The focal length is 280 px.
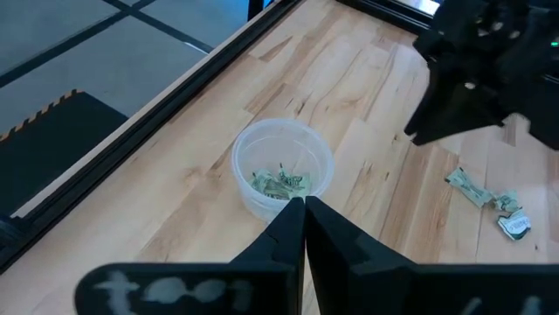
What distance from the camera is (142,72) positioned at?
165.2 cm

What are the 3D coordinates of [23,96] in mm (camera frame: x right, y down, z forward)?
(-1331, -331, 1442)

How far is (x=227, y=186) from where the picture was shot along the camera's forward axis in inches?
14.12

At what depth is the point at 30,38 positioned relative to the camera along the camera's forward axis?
167.6 centimetres

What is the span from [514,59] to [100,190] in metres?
0.44

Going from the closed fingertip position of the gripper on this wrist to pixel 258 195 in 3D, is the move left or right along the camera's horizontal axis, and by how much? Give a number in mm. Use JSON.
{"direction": "left", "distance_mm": 33}

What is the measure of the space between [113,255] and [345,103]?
1.277ft

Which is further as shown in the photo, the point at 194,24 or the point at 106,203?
the point at 194,24

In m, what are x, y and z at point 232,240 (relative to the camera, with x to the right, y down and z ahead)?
(-0.056, 0.090, 0.323)

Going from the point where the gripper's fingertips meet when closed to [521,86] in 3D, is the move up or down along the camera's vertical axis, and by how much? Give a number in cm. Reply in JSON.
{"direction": "up", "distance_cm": 7.7}

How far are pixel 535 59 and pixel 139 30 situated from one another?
84.61 inches

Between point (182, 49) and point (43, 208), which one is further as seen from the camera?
point (182, 49)

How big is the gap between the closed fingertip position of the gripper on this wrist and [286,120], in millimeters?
218

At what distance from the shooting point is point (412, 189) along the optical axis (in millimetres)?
399

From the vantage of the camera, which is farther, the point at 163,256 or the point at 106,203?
the point at 106,203

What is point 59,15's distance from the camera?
1828mm

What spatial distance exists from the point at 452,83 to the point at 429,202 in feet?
0.56

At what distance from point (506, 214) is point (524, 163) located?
12.9cm

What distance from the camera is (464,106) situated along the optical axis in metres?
0.27

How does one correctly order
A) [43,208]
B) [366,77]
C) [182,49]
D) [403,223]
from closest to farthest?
[43,208] < [403,223] < [366,77] < [182,49]

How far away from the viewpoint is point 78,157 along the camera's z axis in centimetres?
129.7

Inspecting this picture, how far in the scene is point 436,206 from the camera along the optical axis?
389mm

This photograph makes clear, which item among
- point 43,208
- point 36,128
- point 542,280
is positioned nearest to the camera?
point 542,280

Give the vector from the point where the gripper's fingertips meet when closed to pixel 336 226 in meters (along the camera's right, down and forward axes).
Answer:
(0.005, -0.001, -0.032)

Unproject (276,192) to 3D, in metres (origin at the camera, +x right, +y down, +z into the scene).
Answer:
(-0.006, 0.040, 0.352)

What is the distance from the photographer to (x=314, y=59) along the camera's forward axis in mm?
528

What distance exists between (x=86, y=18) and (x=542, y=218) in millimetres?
2436
